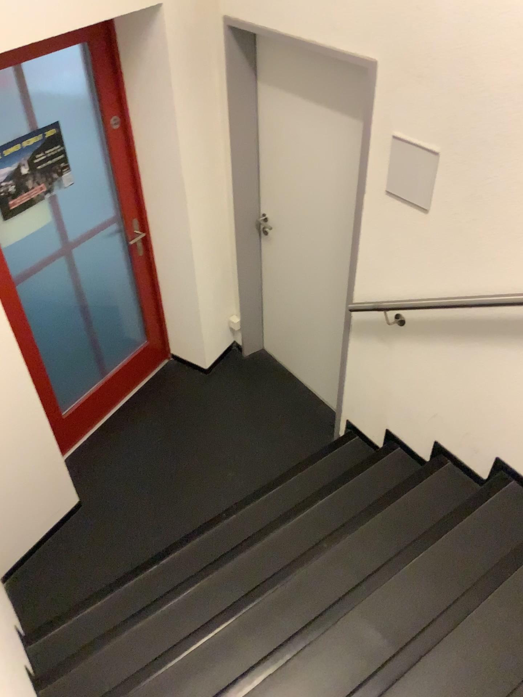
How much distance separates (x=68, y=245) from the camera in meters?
2.87

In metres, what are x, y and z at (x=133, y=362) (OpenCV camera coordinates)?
(-0.80, 0.13, 3.65)

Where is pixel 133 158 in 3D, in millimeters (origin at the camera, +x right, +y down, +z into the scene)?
(-650, -939, 2957)

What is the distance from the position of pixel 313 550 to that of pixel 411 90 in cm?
176

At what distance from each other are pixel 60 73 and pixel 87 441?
1.95 m

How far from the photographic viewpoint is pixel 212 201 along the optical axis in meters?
3.14

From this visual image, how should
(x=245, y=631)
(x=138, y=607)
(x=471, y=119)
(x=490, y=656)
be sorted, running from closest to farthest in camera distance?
(x=490, y=656)
(x=471, y=119)
(x=245, y=631)
(x=138, y=607)

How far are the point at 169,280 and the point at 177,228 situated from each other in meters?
0.39

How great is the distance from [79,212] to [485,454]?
2.18 metres

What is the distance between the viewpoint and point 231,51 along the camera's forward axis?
2678 millimetres

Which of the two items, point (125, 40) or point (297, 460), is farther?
point (297, 460)

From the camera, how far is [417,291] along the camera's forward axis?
230 cm

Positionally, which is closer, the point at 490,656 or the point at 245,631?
the point at 490,656

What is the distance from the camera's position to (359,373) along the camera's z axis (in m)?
2.88

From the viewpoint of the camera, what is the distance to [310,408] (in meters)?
3.52

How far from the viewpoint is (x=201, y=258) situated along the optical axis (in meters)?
3.28

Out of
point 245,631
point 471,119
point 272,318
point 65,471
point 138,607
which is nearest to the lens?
point 471,119

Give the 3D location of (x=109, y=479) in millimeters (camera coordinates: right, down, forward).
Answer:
(-827, 755, 3154)

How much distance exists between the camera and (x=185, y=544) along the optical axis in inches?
106

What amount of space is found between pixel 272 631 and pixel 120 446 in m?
1.63

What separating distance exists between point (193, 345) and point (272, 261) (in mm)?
727

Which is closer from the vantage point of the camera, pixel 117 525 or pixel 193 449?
pixel 117 525

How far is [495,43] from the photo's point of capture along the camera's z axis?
1631 mm
